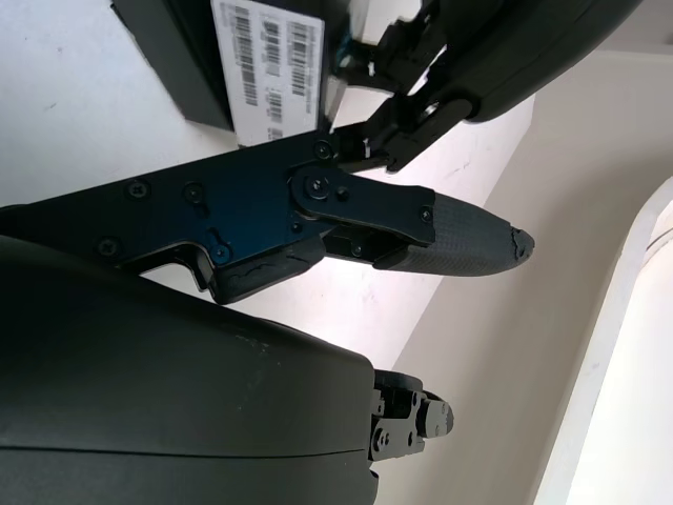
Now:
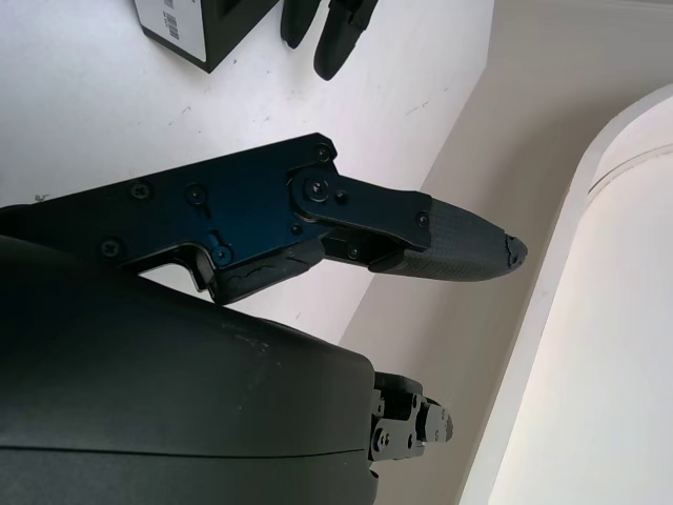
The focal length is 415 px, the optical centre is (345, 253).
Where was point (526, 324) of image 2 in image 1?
[577, 398]
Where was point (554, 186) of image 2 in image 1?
[606, 244]
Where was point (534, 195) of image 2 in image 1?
[584, 253]
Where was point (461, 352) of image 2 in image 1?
[505, 421]
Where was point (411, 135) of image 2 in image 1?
[452, 193]
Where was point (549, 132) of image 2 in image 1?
[599, 187]
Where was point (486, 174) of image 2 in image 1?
[531, 229]
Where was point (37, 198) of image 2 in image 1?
hidden
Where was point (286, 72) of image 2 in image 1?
hidden
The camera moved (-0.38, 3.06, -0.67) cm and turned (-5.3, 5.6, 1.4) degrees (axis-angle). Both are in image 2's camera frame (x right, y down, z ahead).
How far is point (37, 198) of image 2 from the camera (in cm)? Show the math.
Same point in image 1: hidden, so can't triangulate
Depth by eye ≈ 19.5 cm
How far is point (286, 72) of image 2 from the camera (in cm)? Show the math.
Same point in image 1: hidden, so can't triangulate
Depth by eye ≈ 31.9 cm
